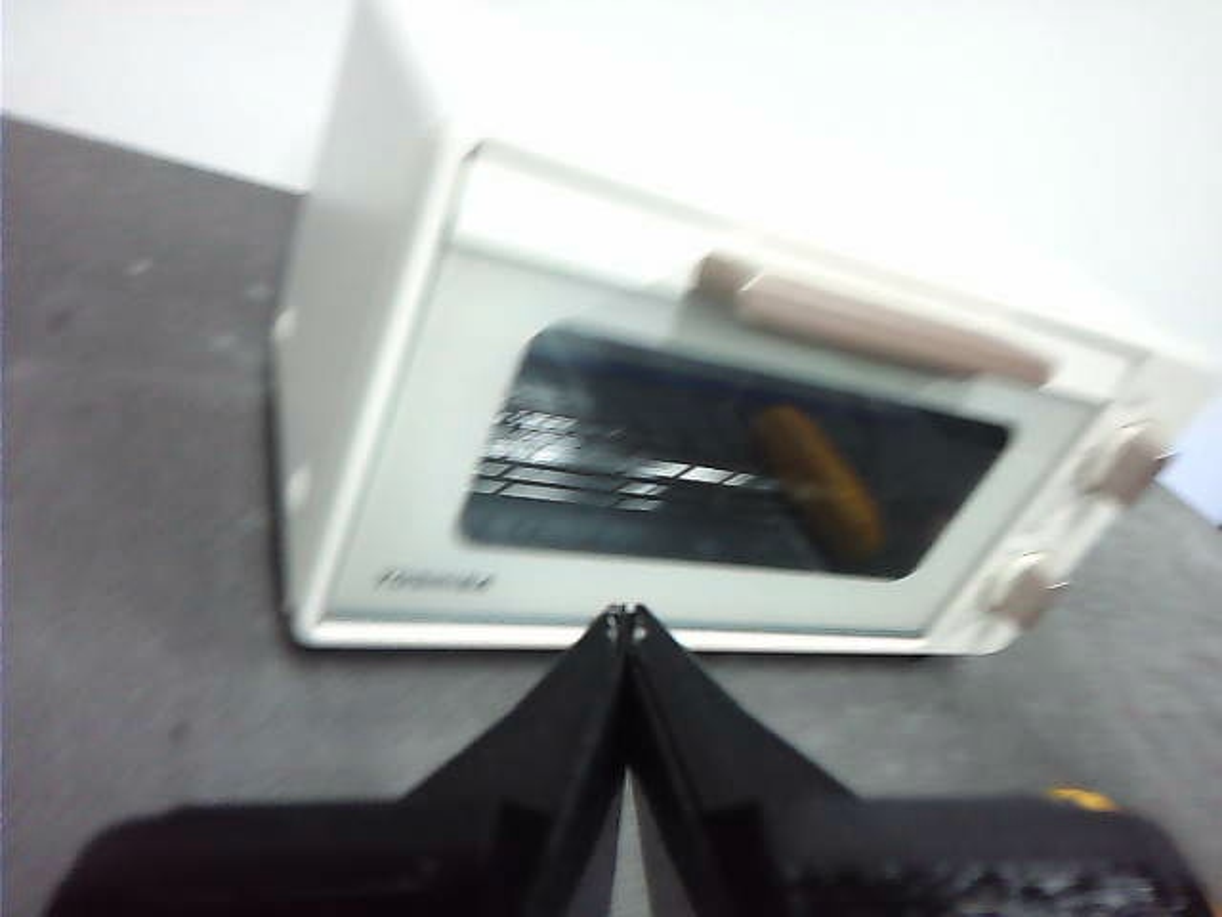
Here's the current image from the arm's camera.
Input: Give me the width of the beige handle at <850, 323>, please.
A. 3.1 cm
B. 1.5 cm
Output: B
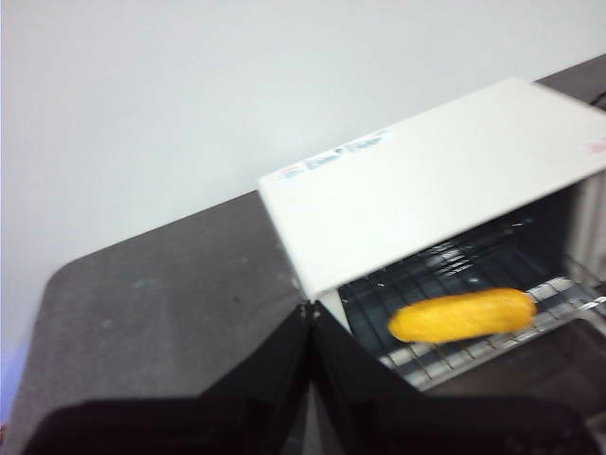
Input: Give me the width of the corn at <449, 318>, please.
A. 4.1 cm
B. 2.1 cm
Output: A
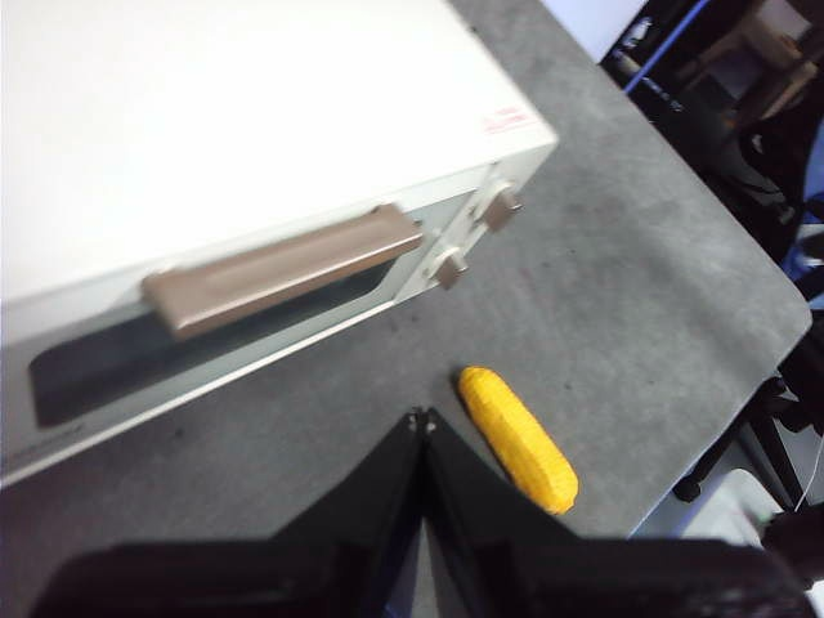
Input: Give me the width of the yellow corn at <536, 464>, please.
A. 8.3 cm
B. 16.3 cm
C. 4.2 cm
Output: C
